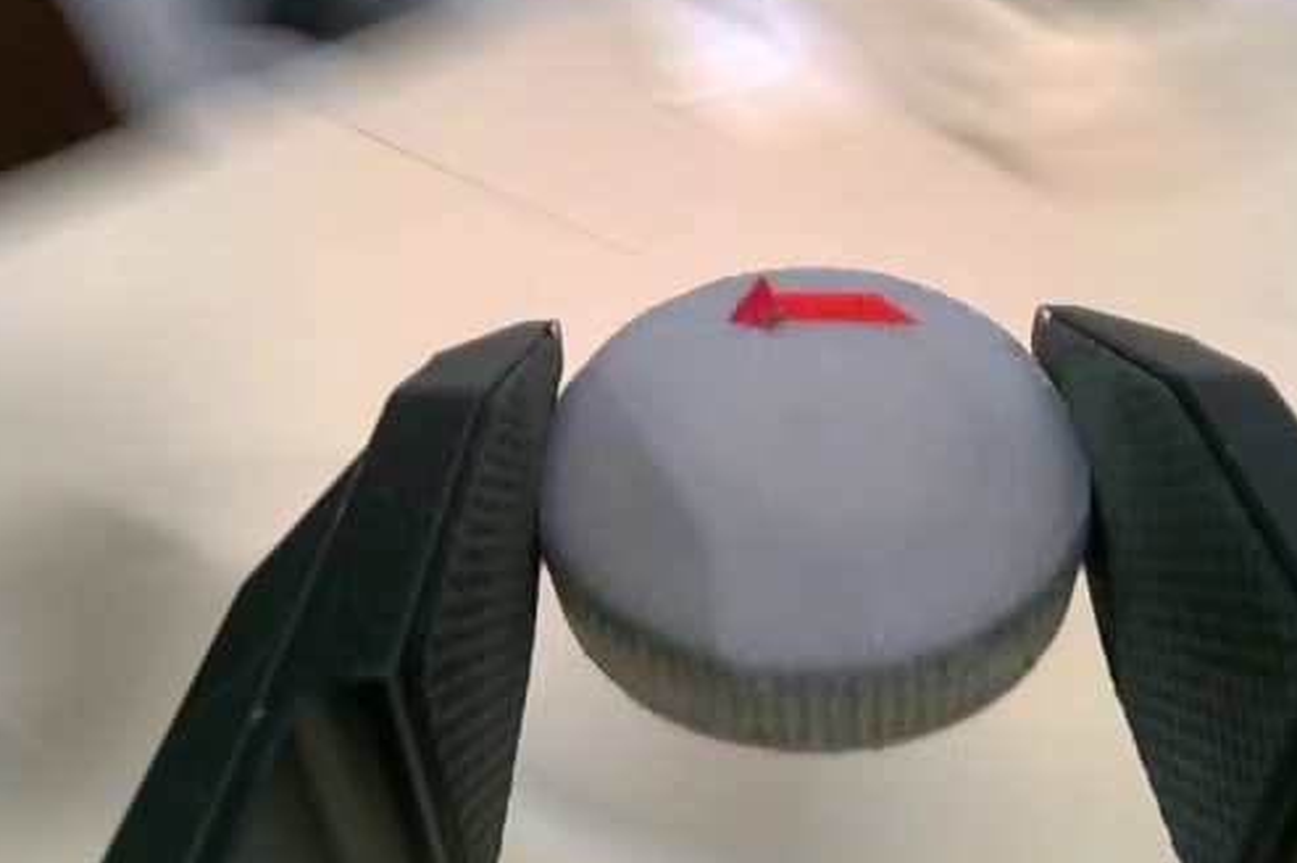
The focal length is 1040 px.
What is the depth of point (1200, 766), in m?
0.068
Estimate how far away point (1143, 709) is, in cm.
7.7
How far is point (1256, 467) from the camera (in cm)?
6.6
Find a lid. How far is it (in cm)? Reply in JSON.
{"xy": [811, 495], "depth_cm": 8.0}
